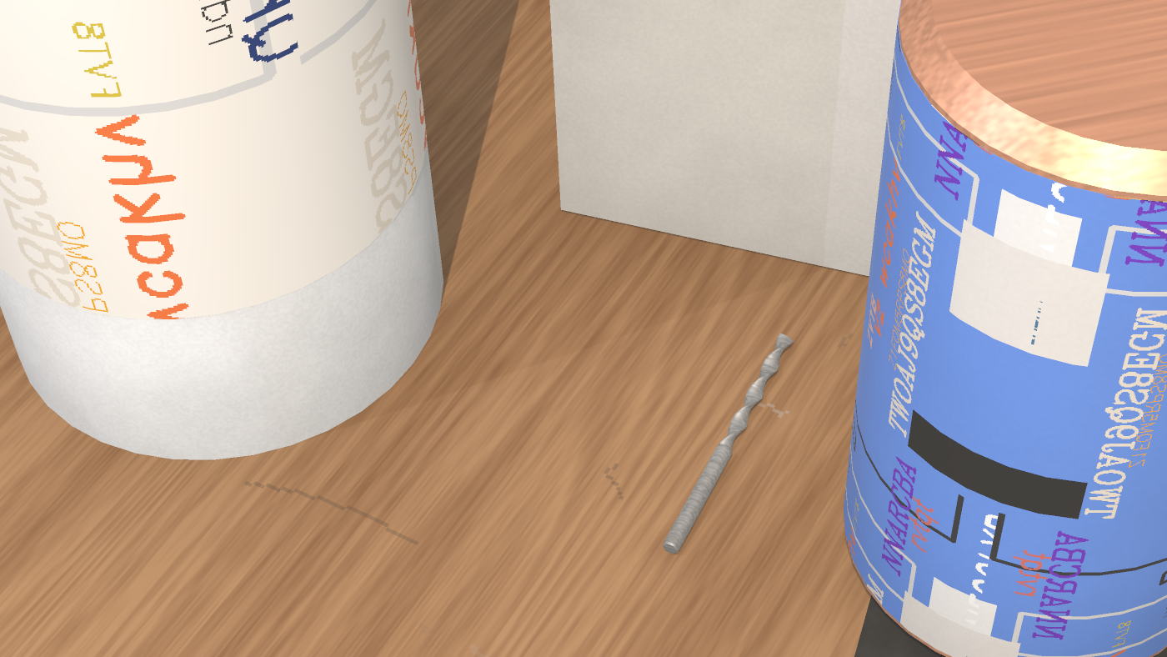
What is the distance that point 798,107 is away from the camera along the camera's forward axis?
1.240ft

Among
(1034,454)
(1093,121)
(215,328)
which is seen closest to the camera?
(1093,121)

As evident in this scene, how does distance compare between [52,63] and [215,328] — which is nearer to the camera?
[52,63]

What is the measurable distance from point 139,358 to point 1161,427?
179mm

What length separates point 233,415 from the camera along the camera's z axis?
0.370m

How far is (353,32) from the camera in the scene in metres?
0.328

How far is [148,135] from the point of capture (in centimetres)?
31.7

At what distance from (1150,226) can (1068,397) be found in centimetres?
3.5

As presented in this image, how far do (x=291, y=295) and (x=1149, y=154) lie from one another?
0.162m

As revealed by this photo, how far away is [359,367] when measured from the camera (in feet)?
1.238

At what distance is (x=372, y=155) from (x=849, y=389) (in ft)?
0.346

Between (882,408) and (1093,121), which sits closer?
(1093,121)

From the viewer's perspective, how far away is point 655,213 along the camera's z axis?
41.2 cm

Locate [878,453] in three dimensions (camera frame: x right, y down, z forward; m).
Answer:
(0.048, 0.020, 0.323)

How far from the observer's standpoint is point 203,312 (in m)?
0.349

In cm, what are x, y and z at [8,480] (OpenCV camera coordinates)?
(-10.9, 2.9, 37.7)

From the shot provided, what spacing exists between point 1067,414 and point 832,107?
0.109 metres

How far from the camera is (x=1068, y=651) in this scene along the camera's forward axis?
12.89 inches

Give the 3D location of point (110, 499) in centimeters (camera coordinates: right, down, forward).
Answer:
(-8.9, 3.2, 37.3)

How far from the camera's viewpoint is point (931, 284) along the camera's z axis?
284mm

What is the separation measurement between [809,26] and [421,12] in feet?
0.437

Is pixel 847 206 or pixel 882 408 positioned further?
pixel 847 206

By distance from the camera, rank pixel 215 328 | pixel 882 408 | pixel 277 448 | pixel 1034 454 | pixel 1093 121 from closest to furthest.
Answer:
1. pixel 1093 121
2. pixel 1034 454
3. pixel 882 408
4. pixel 215 328
5. pixel 277 448
